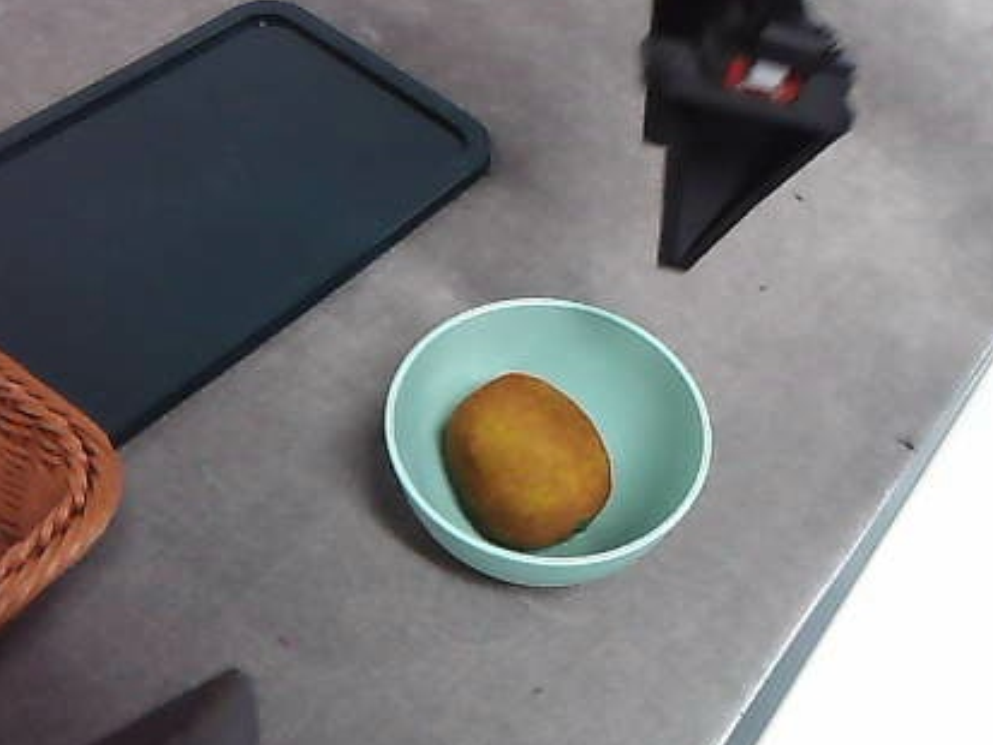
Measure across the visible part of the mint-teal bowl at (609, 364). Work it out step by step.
True size: about 12.1 cm
Edge pixels: (438, 541), (647, 332)
Size in the image = sqrt((647 - 438)^2 + (541 - 332)^2) = 296 px
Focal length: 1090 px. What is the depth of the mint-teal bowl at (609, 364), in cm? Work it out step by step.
Depth = focal length * true size / size in the image = 1090 * 12.1 / 296 = 44.6 cm
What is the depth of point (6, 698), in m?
0.365
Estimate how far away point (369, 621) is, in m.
0.407
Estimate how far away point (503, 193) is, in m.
0.551
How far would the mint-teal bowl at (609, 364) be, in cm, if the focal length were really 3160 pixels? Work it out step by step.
Depth = focal length * true size / size in the image = 3160 * 12.1 / 296 = 129.2 cm
